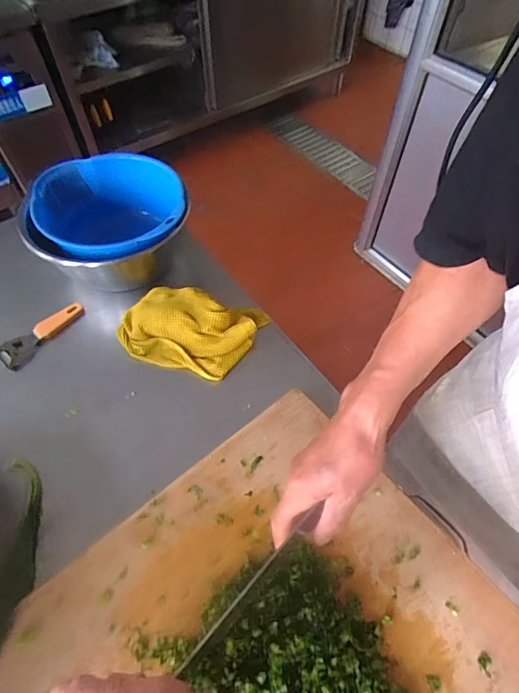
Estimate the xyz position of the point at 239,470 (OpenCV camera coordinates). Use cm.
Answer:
(-2.6, 16.2, 51.6)

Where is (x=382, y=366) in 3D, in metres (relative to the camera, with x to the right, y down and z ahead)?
(0.115, 0.019, 0.368)

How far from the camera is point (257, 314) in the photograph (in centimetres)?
68.4

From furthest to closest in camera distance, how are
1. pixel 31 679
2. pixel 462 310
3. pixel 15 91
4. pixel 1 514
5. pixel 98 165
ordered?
pixel 15 91 > pixel 98 165 > pixel 1 514 > pixel 31 679 > pixel 462 310

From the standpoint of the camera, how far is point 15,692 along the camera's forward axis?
39.7cm

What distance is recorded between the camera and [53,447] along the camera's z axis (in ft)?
1.873

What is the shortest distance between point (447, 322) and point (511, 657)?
0.360 metres

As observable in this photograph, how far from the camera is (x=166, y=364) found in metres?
0.626

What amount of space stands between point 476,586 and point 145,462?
0.464 metres

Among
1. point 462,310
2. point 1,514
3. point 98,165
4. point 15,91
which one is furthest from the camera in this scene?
point 15,91

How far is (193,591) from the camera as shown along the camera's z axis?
442mm

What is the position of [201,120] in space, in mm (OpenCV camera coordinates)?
(-346, -1355, 2364)

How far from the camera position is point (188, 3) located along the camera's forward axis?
2.086 meters

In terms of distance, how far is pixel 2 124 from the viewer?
1821 mm

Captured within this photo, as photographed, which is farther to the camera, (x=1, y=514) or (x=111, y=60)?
(x=111, y=60)

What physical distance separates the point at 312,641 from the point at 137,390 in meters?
0.393

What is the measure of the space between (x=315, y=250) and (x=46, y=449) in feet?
5.218

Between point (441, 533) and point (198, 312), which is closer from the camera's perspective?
point (441, 533)

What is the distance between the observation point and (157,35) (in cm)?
230.6

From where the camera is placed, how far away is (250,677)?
37.8cm

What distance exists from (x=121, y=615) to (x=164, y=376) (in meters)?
0.313

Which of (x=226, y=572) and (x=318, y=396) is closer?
(x=226, y=572)

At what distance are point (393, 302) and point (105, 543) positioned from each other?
155.3 cm
